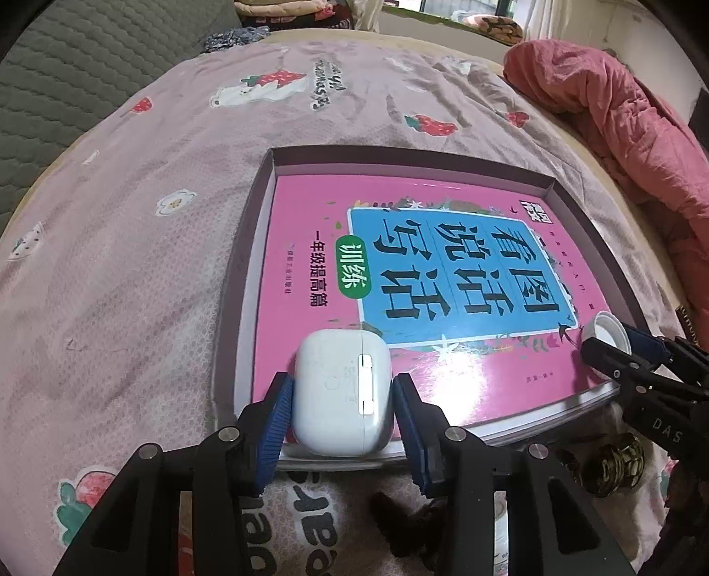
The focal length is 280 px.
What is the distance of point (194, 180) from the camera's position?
0.211 m

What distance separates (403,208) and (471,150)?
6.26 inches

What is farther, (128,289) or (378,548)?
(128,289)

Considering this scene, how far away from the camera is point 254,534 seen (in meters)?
0.085

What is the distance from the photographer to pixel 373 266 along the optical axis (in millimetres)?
177

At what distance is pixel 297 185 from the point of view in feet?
0.717

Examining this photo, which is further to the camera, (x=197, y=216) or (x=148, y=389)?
(x=197, y=216)

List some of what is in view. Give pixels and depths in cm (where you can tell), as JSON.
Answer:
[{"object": "white earbud case", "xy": [343, 391], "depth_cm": 10.2}, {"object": "shallow box", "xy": [240, 286], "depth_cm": 13.9}, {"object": "crumpled red quilt", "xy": [624, 130]}, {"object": "pink book", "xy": [304, 276], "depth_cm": 16.8}, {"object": "grey quilted headboard", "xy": [51, 85]}]

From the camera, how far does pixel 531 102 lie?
0.593 metres

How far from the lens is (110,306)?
5.34 inches

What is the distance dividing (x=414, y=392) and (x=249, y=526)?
9.8cm

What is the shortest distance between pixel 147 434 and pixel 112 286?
107mm

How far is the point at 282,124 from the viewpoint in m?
0.272

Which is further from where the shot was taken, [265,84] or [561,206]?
[265,84]

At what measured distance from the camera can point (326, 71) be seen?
39.1cm

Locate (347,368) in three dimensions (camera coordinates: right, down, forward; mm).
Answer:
(-3, 32, 109)

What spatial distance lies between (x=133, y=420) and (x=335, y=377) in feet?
0.387

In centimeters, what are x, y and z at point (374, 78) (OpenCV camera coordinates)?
(3.7, -36.0, 38.6)
